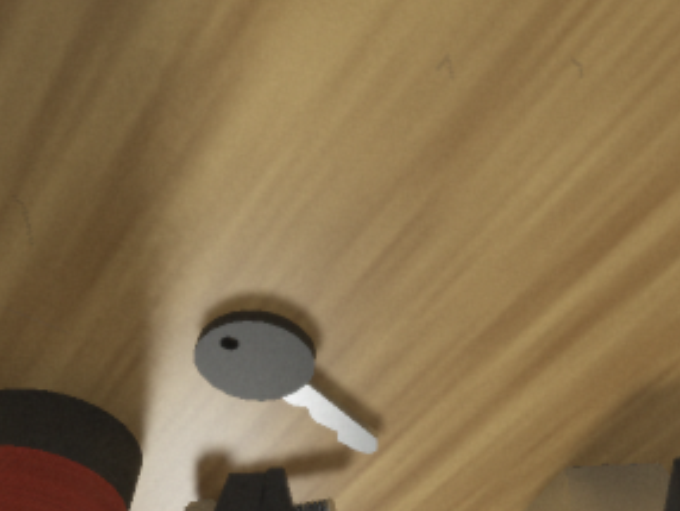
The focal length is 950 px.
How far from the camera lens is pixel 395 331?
198 millimetres

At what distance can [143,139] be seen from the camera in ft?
0.56

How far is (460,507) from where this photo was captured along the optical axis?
9.41 inches

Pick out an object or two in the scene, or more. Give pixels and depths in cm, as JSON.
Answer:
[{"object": "key", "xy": [274, 369], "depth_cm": 20.3}]

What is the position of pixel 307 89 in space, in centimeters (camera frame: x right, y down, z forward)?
(-0.5, -2.8, 16.0)

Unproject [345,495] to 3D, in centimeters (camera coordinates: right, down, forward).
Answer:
(0.2, 5.9, 23.8)

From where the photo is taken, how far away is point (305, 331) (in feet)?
0.66

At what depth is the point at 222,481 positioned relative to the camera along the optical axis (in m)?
0.24

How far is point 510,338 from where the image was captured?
0.20 meters

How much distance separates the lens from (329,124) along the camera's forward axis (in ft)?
0.54

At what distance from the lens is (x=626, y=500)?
0.708 feet
